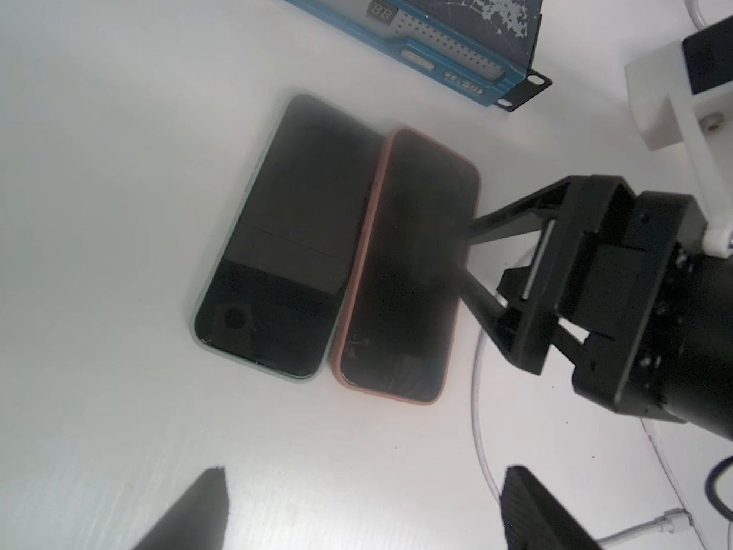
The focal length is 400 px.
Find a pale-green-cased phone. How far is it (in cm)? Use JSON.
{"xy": [288, 250], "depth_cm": 21.9}
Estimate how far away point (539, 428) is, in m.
0.266
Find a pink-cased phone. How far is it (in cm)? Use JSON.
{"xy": [404, 306], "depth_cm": 23.6}
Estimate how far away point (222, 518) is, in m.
0.093
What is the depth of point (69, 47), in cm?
20.7
